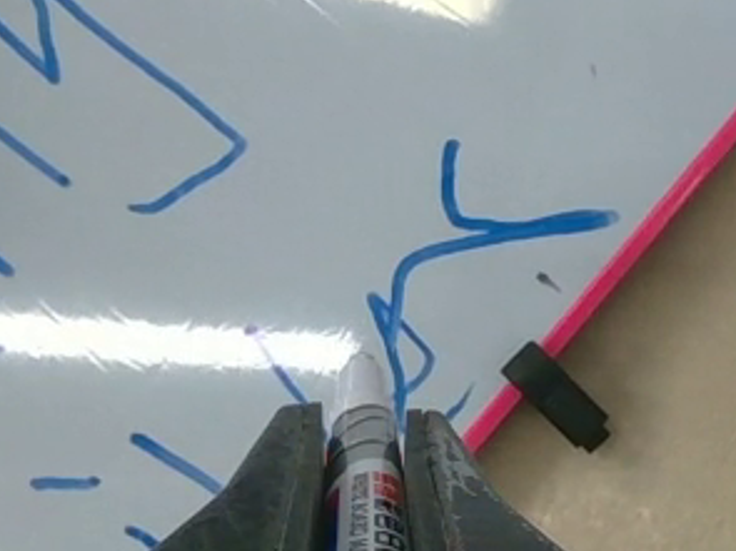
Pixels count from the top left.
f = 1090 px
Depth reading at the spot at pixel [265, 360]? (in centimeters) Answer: 31.7 cm.
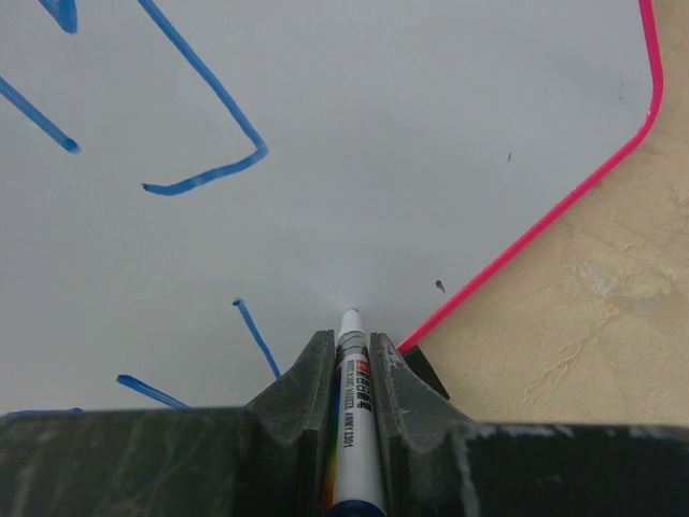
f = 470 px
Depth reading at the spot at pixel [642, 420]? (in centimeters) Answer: 19.4 cm.
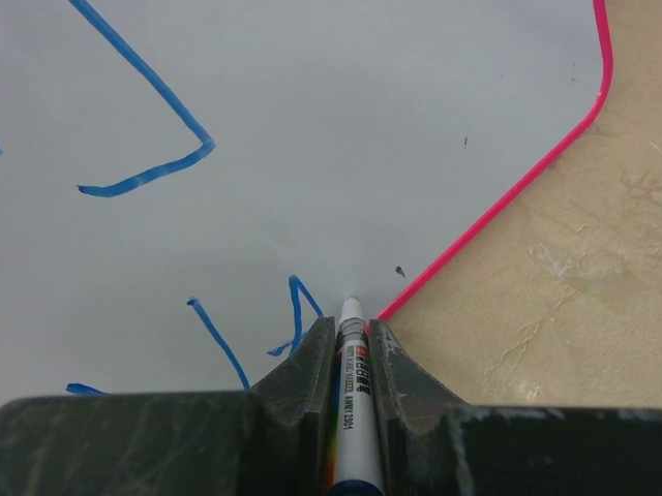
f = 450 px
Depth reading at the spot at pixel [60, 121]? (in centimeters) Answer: 12.1 cm.
